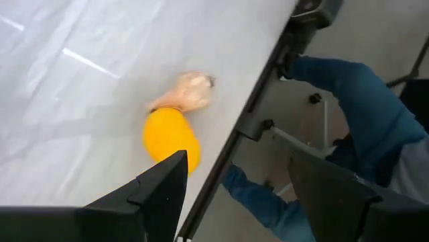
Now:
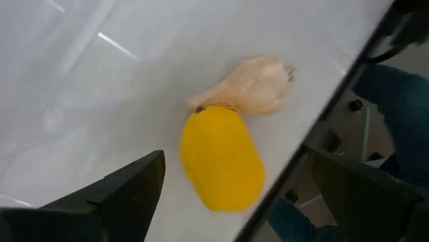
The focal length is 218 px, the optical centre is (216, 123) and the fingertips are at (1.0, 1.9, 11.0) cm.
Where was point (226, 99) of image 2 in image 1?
[172, 102]
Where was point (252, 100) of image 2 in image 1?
[186, 101]
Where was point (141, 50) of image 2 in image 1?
[111, 71]
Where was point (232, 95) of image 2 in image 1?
[175, 99]
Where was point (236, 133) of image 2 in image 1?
[179, 124]
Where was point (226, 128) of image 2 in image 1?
[171, 121]
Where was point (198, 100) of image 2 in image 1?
[152, 104]
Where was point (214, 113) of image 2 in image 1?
[162, 112]
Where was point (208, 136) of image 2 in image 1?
[160, 127]
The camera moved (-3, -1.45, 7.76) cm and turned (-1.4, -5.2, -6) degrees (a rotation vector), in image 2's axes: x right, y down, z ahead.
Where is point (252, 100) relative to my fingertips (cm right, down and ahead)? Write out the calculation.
Match in image 1: (186, 101)
Lens distortion: small
Corrected for the turn = (186, 101) rotated by (1.4, 5.2, 6) degrees = (209, 94)
Shift in x = 209 - 252 = -43 px
Pixels from centre = 209 - 216 = -7 px
Depth = (focal length * move right - pixels from centre * move ahead) / shift = (218 * (-3) - (-7) * 7.76) / (-43) = (-654 - (-54.32)) / (-43) = -599.68 / (-43) = 13.9 cm
Right of the camera = (x - centre x) * depth / focal length = (252 - 216) * 13.9 / 218 = 2.3 cm
Down from the camera = (y - centre y) * depth / focal length = (100 - 123) * 13.9 / 218 = -1.5 cm
Offset = (right, down, depth) - fingertips = (2.3, -1.5, 13.9) - (1.0, 1.9, 11.0) = (1.3, -3.4, 2.9) cm
Would closing now pinch that exact spot? no
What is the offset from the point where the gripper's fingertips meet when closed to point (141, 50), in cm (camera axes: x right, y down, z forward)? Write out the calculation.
Match in image 1: (111, 71)
Lens distortion: small, but there's too little parallax to triangulate reliably
Depth by eye: about 14.8 cm
Right of the camera = (x - centre x) * depth / focal length = (141 - 216) * 14.8 / 218 = -5.1 cm
Down from the camera = (y - centre y) * depth / focal length = (50 - 123) * 14.8 / 218 = -5.0 cm
Offset = (right, down, depth) - fingertips = (-5.1, -5.0, 14.8) - (1.0, 1.9, 11.0) = (-6.1, -6.9, 3.8) cm
Would closing now pinch that exact spot? no
